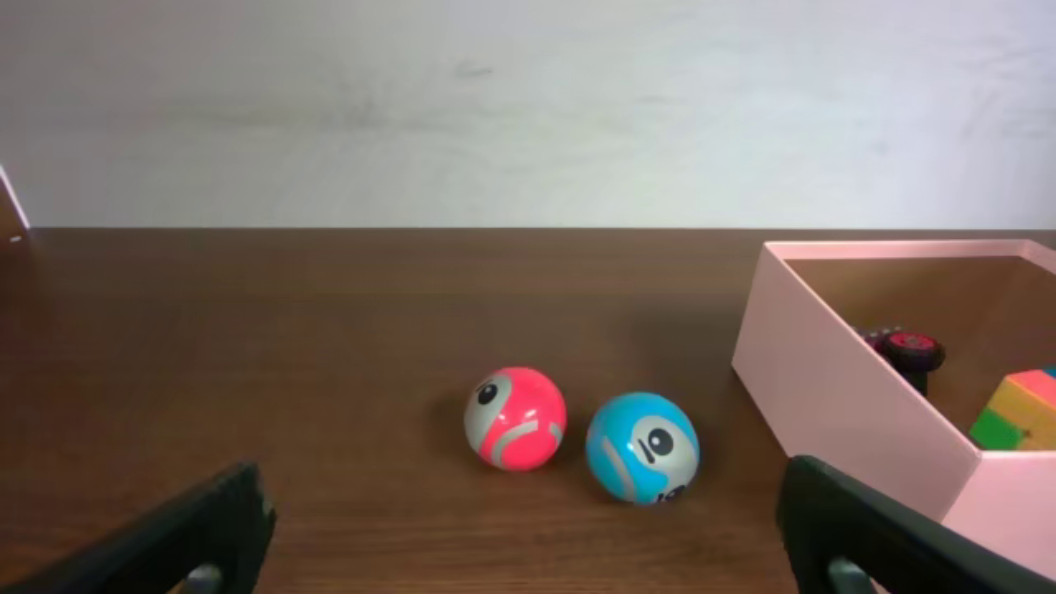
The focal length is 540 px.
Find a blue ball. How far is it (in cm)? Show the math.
Location: (644, 446)
Endpoints: (586, 448), (698, 448)
Size in the image = 698 - 586 = 112 px
True size ≈ 5.7 cm
Depth = focal length * true size / size in the image = 540 * 5.7 / 112 = 27.5 cm
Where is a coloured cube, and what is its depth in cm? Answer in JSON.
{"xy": [1013, 426], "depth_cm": 31.0}
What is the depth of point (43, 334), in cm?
42.2
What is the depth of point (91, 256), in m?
0.546
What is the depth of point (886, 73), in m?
0.556
